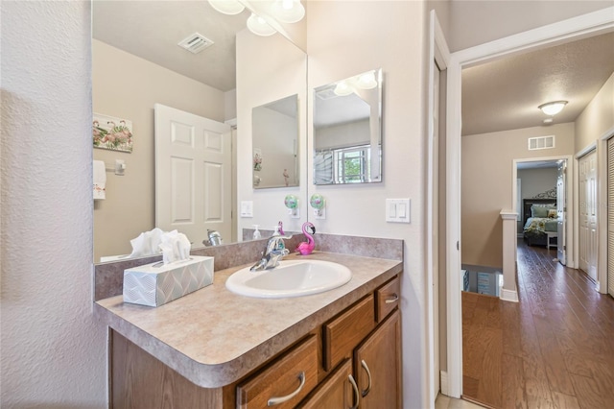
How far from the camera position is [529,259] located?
18.8 ft

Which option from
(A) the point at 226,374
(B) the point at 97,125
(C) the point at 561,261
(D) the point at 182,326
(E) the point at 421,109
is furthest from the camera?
(C) the point at 561,261

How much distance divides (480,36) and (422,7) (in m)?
0.60

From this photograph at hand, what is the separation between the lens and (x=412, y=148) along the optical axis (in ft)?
4.30

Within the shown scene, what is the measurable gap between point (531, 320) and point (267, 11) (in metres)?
3.44

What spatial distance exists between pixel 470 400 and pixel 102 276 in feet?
6.58

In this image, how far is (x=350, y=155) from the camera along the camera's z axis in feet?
4.95

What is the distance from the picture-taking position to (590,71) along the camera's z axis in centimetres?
297

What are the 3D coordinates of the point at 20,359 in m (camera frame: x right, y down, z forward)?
(-0.68, 0.37, 0.66)

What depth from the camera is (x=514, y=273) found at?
3.22 metres

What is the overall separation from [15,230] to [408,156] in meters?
1.38

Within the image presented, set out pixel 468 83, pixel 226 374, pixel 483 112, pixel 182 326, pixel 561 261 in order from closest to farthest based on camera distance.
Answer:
pixel 226 374 < pixel 182 326 < pixel 468 83 < pixel 483 112 < pixel 561 261

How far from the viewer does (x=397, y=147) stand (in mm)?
1354

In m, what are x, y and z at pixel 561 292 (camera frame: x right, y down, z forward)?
(3.24, 1.12, 3.51)

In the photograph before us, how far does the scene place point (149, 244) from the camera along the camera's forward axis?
95cm

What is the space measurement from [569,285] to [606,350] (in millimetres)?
2136

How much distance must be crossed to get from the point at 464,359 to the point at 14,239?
2.55m

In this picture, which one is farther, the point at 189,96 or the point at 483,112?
the point at 483,112

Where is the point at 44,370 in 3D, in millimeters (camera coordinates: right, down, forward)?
(-663, 418, 697)

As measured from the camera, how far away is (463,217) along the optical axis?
5.65 metres

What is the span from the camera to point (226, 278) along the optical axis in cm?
103

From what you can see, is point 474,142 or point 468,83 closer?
point 468,83

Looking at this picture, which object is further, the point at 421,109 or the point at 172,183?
the point at 421,109
